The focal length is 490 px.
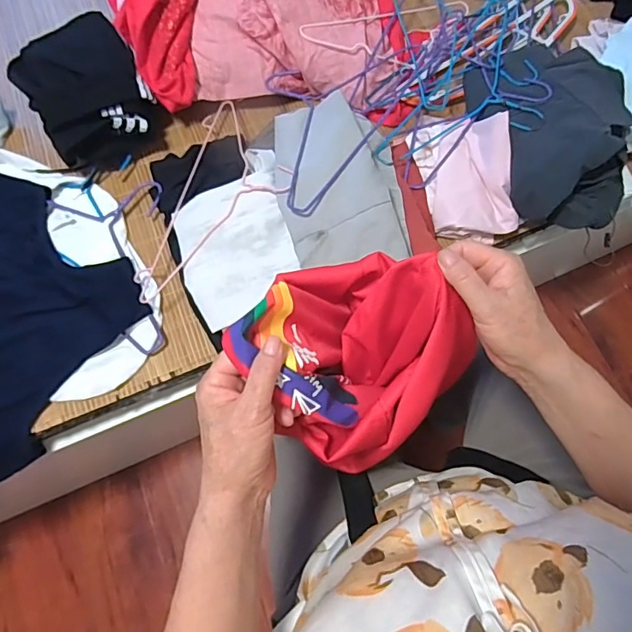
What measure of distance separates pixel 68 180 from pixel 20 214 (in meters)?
0.086

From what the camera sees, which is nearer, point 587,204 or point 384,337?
point 384,337

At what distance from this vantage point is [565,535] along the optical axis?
1.054 ft

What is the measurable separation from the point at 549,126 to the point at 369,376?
49.2 cm

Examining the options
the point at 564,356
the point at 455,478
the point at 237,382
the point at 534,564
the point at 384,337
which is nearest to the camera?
the point at 534,564

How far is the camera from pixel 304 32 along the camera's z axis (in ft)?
2.537

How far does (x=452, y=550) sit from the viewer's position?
13.53 inches

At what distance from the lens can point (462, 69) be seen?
31.87 inches

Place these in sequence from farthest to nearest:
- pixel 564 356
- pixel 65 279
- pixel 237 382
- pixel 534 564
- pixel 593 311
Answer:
pixel 593 311 > pixel 65 279 > pixel 237 382 > pixel 564 356 > pixel 534 564

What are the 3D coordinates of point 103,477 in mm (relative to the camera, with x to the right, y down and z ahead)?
(-433, 327, 1107)

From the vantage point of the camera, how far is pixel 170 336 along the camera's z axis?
743mm

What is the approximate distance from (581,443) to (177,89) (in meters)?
0.742

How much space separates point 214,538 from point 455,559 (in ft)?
0.540

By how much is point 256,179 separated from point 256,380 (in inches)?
17.05

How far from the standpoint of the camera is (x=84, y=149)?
0.783m

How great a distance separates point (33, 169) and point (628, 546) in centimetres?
91.7

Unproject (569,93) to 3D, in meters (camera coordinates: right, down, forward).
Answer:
(0.397, -0.349, 0.711)

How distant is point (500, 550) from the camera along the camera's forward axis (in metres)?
0.329

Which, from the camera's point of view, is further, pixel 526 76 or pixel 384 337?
pixel 526 76

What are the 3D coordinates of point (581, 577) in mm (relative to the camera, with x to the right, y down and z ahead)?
(156, 152, 289)

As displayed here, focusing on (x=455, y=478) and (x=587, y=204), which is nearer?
(x=455, y=478)

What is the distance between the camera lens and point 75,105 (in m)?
0.754

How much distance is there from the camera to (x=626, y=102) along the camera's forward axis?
0.730 m
